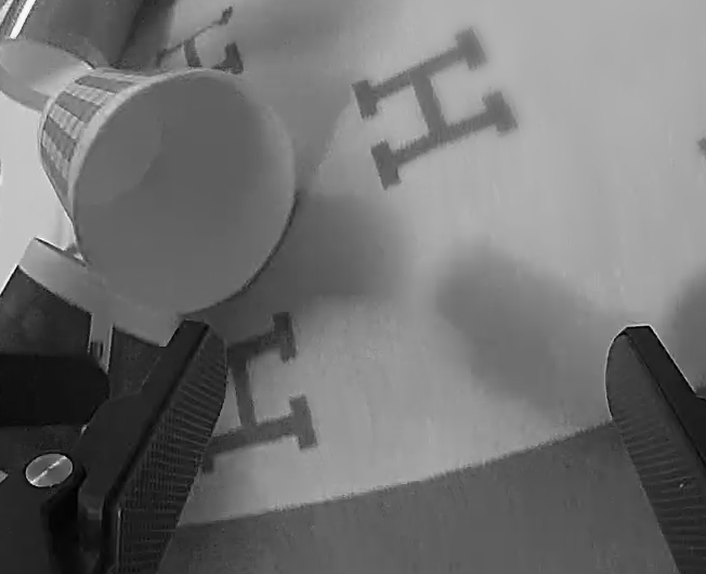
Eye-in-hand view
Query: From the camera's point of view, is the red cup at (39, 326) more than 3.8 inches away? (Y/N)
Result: Y
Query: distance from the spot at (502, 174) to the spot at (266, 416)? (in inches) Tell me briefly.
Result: Straight line: 4.1 inches.
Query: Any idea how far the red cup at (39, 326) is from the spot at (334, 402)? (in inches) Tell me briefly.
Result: Close to 3.6 inches.
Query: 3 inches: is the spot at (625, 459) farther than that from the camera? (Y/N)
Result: Y
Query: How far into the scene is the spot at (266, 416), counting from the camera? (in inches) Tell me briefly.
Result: Roughly 8.2 inches from the viewpoint.
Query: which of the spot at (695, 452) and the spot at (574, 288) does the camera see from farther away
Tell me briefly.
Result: It's the spot at (574, 288).
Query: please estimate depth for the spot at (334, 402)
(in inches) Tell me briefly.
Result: Somewhere near 7.8 inches.
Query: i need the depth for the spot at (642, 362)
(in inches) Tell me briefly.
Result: It's roughly 4.1 inches from the lens.
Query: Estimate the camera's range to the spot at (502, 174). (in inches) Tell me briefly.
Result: I'd estimate 7.5 inches.
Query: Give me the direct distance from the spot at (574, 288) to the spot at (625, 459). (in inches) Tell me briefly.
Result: Straight line: 1.9 inches.
